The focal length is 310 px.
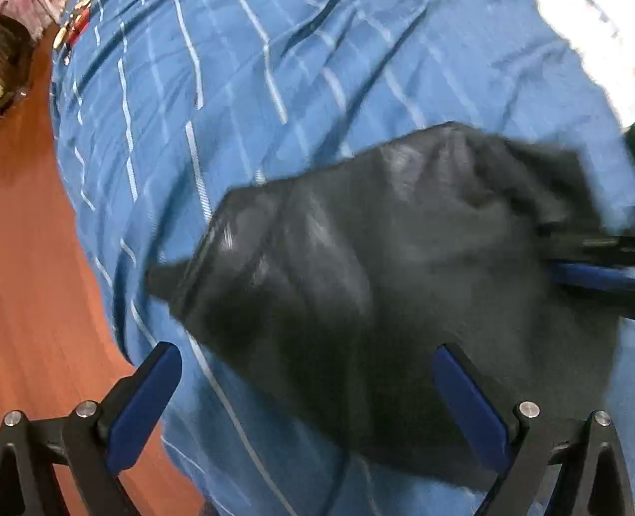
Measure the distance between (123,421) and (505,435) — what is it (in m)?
0.101

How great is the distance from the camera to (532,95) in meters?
0.208

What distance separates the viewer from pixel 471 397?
0.078 m

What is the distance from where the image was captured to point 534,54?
0.227 m

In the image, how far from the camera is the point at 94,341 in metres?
0.590

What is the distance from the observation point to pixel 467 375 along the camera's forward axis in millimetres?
85

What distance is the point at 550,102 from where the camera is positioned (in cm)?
20.8

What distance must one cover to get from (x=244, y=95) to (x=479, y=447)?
0.228 m

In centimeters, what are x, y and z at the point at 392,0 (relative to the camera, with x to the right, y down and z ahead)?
(7.9, -25.8, 22.0)

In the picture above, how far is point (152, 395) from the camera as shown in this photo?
80 millimetres

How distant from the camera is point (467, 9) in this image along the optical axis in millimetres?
232

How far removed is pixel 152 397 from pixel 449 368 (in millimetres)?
101

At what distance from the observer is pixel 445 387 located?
0.320 feet

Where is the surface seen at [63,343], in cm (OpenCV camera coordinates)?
(-67.3, 23.5, 57.9)

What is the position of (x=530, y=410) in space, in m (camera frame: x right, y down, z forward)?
(0.061, 0.044, 0.064)

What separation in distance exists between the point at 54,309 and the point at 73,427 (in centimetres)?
85.1
